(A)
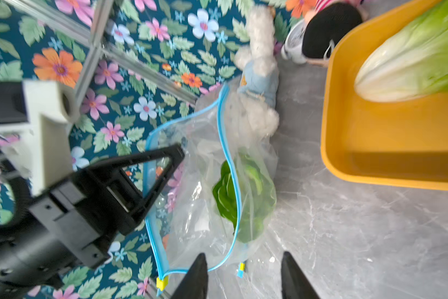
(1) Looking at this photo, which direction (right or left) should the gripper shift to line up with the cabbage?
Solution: Right.
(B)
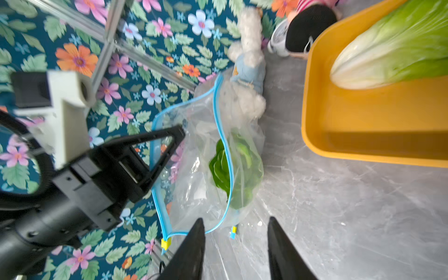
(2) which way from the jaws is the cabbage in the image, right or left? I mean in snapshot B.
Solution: Right.
